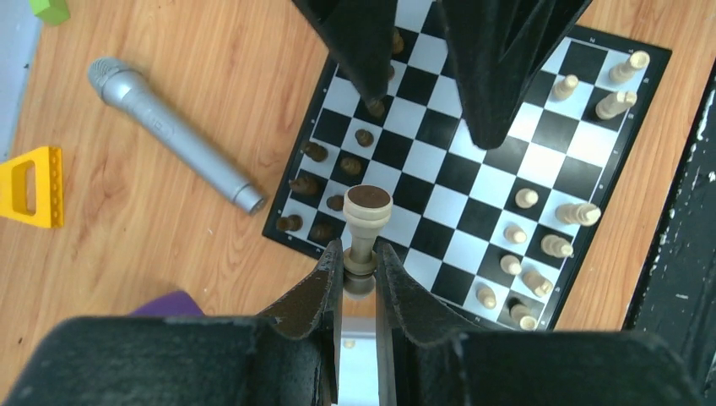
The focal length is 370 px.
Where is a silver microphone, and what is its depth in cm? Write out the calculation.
Location: (172, 136)
Edge pixels: (92, 63), (264, 199)
Size in the image = sqrt((264 - 92)^2 + (199 - 63)^2) = 219 px
True size: about 22.9 cm
Distance = focal length * true size / size in the image = 370 * 22.9 / 219 = 38.7 cm
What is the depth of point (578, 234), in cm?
31.1
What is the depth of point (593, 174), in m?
0.31
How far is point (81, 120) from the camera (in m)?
0.43
